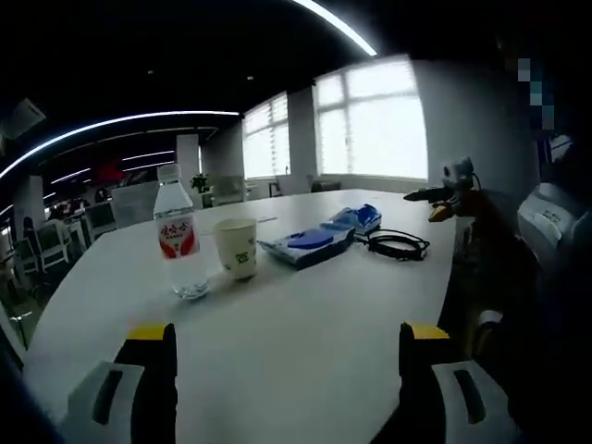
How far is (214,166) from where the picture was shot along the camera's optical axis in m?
6.015

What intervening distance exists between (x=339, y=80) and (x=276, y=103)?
1596 mm

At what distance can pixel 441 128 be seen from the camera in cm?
152.2

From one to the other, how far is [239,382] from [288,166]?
149.38 inches

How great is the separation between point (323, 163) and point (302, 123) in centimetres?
84.3

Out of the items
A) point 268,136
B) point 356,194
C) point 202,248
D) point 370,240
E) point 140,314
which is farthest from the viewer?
point 268,136

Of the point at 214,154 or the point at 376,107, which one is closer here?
the point at 376,107

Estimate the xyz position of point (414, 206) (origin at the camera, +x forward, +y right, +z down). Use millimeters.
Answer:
(907, 657, -156)

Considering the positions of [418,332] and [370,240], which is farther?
[370,240]

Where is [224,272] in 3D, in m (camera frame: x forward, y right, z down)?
(0.312, -0.116, 0.062)

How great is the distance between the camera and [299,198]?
126.2cm

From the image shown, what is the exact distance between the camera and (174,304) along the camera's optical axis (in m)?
0.217

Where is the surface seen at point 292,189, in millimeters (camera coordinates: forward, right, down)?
(2064, -9, -496)

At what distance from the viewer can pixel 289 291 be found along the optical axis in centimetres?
25.4

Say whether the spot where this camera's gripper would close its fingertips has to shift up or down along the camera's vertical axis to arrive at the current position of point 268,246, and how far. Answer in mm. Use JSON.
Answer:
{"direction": "up", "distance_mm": 30}

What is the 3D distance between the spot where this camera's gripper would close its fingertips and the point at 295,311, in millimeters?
98

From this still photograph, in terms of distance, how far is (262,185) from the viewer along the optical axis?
4.198m

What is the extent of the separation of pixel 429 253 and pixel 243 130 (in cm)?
525.5

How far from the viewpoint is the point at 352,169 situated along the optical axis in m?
2.695

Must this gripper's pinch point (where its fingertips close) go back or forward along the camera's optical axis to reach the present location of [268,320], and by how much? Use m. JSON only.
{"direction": "forward", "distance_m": 0.075}

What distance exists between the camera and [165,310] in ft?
0.663

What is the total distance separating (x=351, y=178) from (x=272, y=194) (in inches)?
58.43

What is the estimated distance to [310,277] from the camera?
29.1cm

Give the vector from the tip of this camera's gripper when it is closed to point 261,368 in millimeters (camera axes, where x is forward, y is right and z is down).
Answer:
(12, -25, 62)

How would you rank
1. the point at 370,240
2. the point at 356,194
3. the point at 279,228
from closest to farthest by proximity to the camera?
the point at 370,240 < the point at 279,228 < the point at 356,194

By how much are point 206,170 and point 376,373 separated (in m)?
7.233

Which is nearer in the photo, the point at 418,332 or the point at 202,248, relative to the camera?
the point at 418,332
